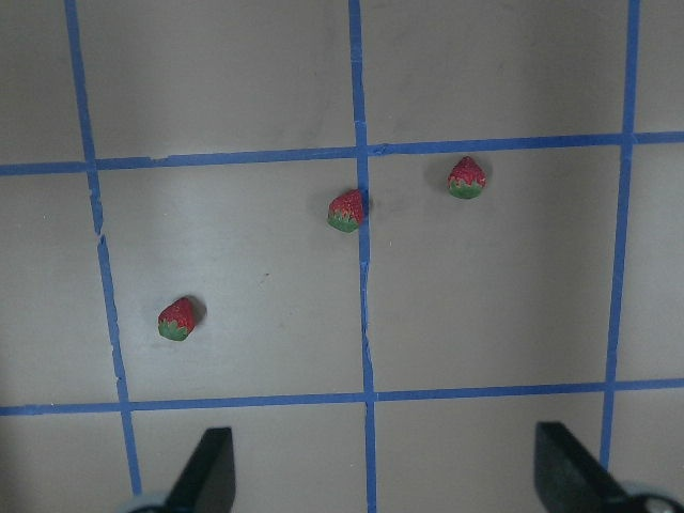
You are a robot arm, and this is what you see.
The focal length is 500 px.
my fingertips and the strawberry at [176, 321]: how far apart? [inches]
12.9
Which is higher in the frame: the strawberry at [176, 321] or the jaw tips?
the strawberry at [176, 321]
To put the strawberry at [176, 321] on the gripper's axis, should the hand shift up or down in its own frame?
down
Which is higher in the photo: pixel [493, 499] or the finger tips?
the finger tips
